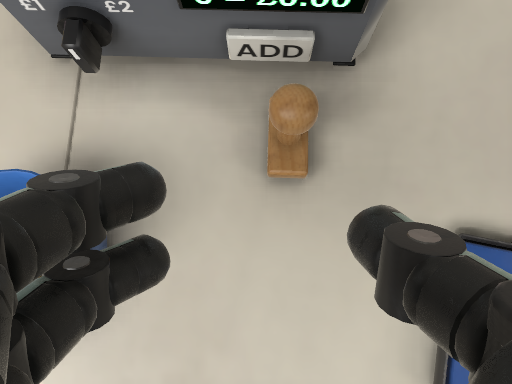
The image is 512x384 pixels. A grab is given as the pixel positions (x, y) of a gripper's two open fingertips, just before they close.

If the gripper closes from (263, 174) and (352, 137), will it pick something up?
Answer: No

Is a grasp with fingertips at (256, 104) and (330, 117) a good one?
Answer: Yes

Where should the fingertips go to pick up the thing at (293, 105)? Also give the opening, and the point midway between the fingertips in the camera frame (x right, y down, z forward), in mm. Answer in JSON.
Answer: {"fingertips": [[253, 112], [329, 127]], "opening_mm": 52, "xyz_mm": [24, -48, 262]}

